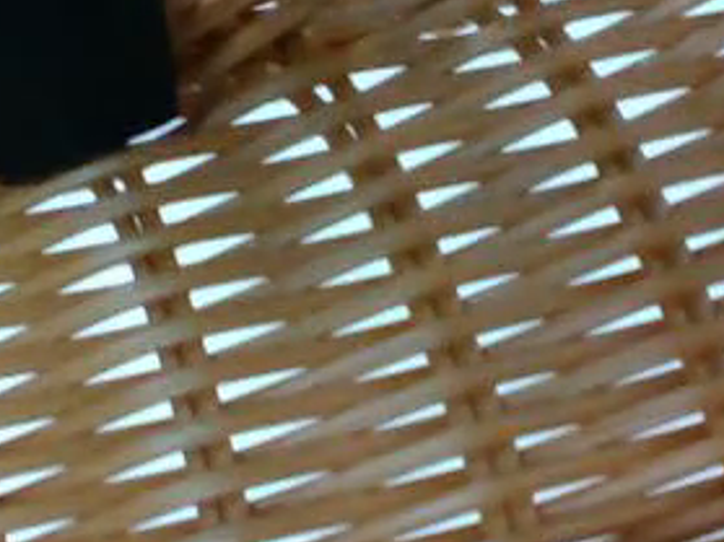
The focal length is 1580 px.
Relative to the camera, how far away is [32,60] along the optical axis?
150 millimetres

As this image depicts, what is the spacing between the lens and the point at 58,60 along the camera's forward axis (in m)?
0.15

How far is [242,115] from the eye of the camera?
0.609 feet

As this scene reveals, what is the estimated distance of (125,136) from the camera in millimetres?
164

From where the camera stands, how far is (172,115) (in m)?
0.17

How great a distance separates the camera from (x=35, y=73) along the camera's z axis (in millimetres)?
151

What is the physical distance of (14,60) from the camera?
0.490ft
